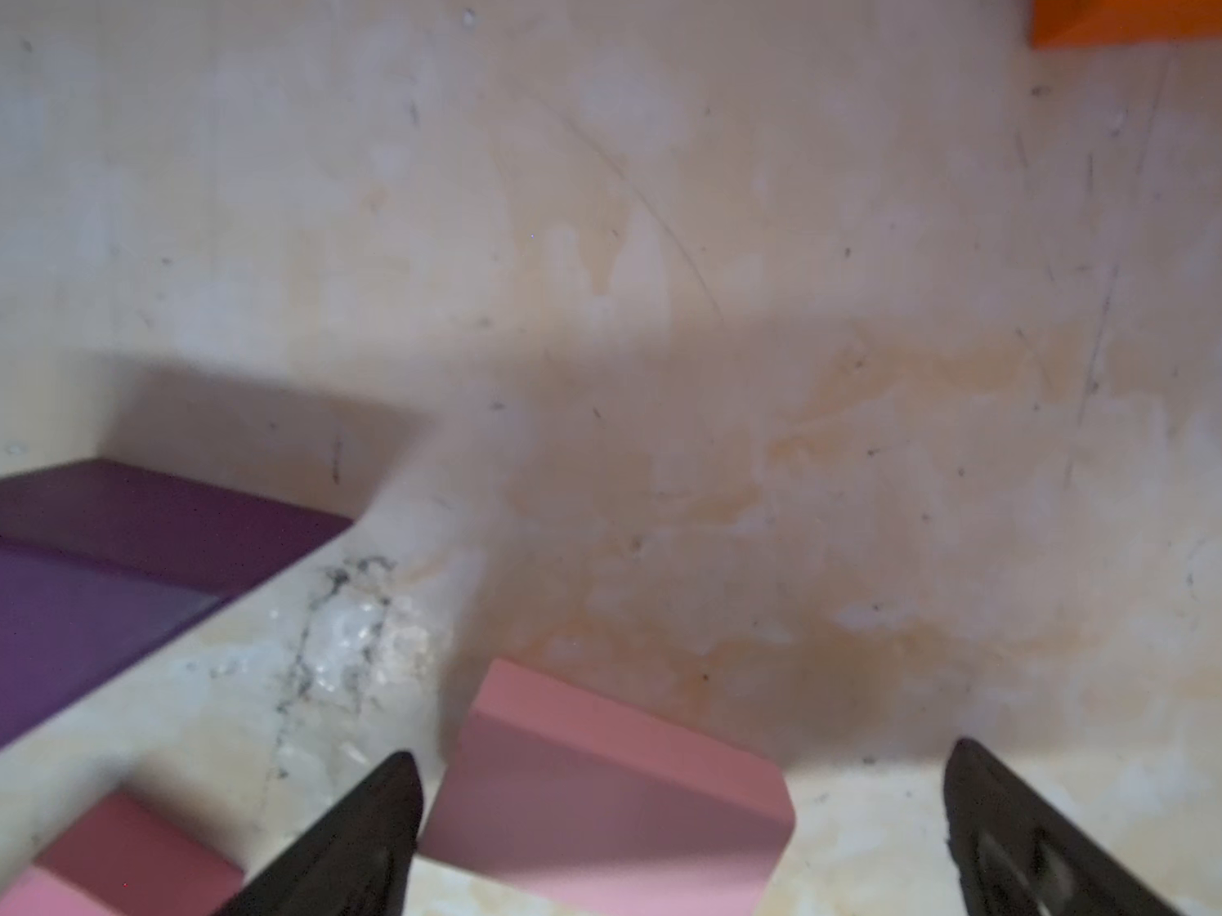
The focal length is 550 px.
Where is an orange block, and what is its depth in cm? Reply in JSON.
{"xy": [1093, 29], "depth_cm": 8.6}
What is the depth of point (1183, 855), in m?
0.127
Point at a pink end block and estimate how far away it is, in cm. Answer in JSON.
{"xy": [592, 806], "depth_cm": 9.2}
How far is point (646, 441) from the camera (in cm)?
9.9
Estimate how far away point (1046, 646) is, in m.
0.114
